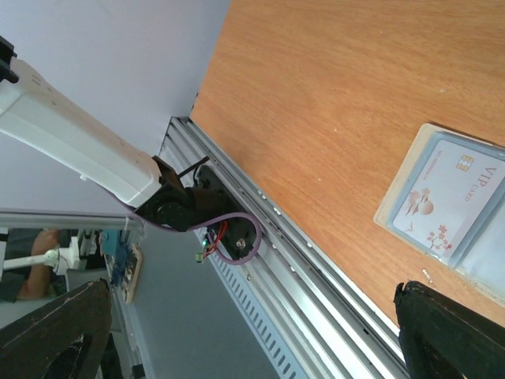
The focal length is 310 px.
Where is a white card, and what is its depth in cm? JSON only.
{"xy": [460, 178], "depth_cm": 24.6}
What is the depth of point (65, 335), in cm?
7.4
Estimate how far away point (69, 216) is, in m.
0.727
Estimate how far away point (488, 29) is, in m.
0.251
